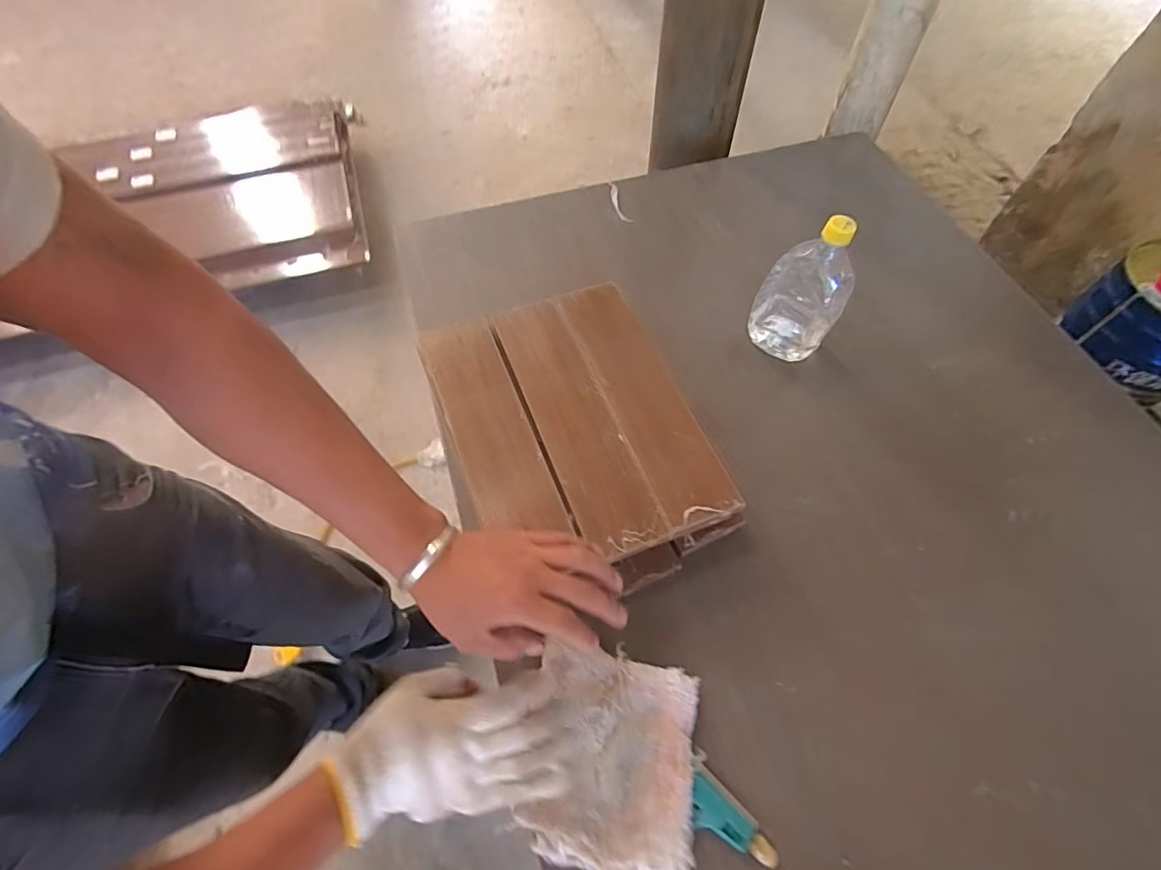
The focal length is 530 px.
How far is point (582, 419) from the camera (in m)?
0.558
